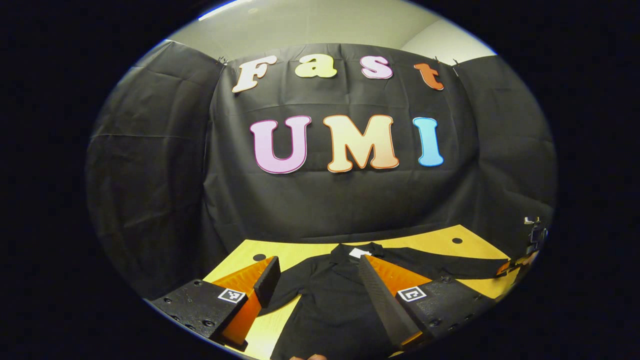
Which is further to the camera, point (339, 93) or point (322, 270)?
point (339, 93)

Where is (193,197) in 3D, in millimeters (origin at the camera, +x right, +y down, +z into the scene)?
(-670, 92, 639)

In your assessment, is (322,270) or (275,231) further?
(275,231)

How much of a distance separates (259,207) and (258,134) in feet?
1.33

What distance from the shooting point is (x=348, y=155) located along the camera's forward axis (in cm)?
66.5

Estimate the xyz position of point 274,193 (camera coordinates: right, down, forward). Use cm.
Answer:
(-20.9, 6.0, 71.1)

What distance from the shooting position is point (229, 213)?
2.493 feet

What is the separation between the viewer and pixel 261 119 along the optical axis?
2.262 ft

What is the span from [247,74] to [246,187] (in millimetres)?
789

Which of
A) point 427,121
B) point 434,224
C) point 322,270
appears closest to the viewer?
point 322,270

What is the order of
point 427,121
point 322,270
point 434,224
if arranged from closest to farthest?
point 322,270 → point 427,121 → point 434,224

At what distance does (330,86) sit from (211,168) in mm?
796

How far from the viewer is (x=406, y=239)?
52.5 centimetres

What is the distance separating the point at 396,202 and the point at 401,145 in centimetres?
30.0

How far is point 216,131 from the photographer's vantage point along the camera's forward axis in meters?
0.72

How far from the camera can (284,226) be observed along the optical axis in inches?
28.84

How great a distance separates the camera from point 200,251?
2.016 ft

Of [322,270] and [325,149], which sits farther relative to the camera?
[325,149]

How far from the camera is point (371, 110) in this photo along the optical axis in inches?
24.94

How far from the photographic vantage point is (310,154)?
0.68 meters

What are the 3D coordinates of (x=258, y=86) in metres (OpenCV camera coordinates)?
(-0.337, -0.595, 0.677)

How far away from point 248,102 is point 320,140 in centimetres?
48.1

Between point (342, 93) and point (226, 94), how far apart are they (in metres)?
0.69
